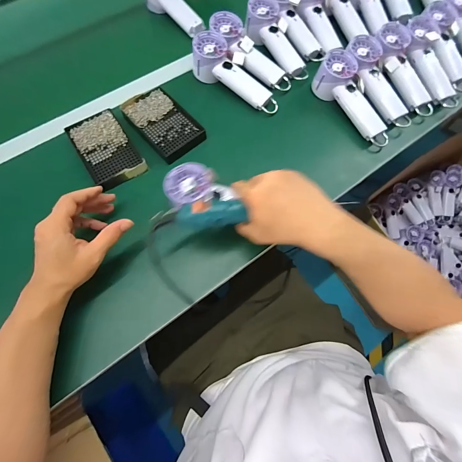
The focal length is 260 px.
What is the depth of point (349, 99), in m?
0.450
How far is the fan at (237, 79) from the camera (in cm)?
50.7
